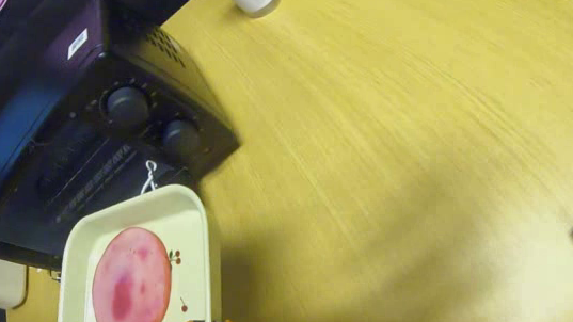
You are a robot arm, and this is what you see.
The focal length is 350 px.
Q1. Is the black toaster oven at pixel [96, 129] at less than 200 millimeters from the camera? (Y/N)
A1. N

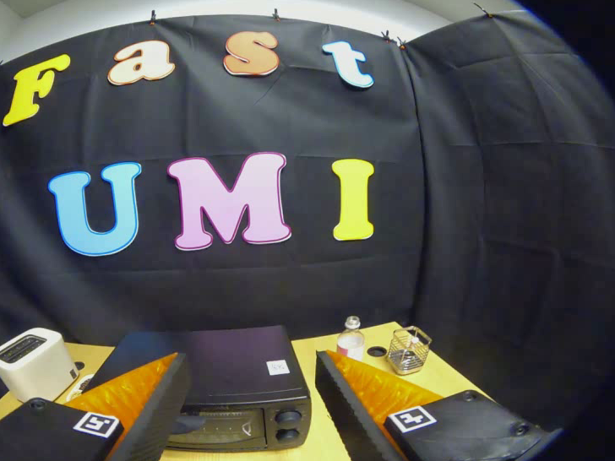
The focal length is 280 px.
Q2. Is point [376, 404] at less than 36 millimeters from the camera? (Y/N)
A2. N

